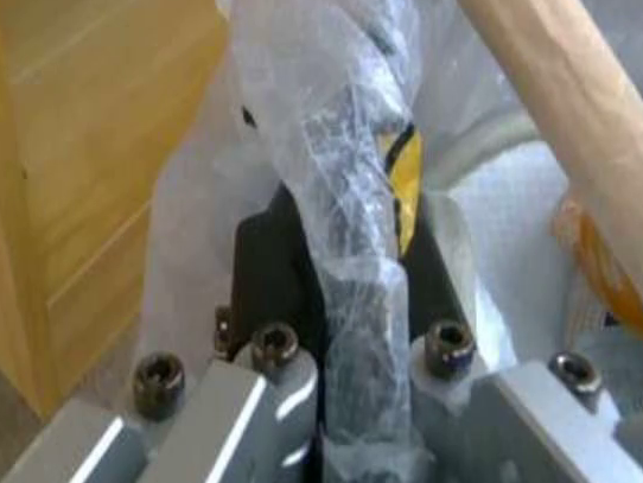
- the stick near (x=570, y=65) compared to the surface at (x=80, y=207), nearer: stick near (x=570, y=65)
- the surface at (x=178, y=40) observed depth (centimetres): 44.1
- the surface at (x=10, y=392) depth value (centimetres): 37.1
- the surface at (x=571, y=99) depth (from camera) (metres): 0.135
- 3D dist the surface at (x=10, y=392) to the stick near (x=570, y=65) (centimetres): 37.0
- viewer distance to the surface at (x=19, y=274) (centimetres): 27.4
